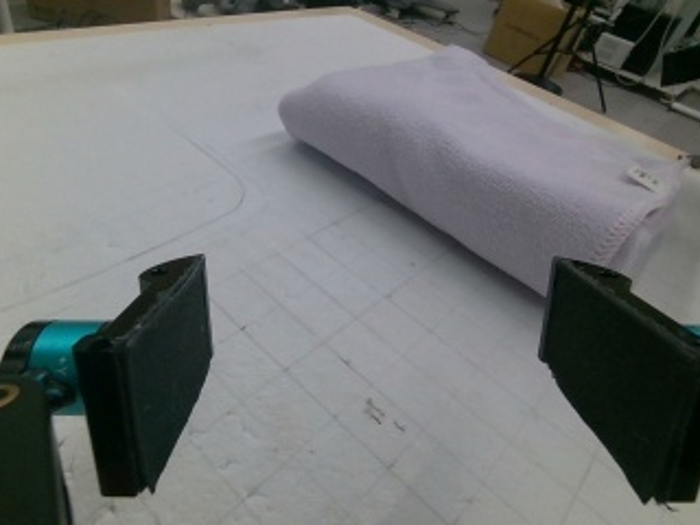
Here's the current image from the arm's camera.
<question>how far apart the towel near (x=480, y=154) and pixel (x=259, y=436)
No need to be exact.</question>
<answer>Straight-line distance, the towel near (x=480, y=154) to pixel (x=259, y=436): 16 cm.</answer>
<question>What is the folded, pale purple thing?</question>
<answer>It's a folded towel with a small white tag.</answer>
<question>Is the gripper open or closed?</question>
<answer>It's open.</answer>
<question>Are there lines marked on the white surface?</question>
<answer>Yes, there are.</answer>
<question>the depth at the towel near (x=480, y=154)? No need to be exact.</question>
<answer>Looking through the camera, the towel near (x=480, y=154) is about 22 cm away.</answer>
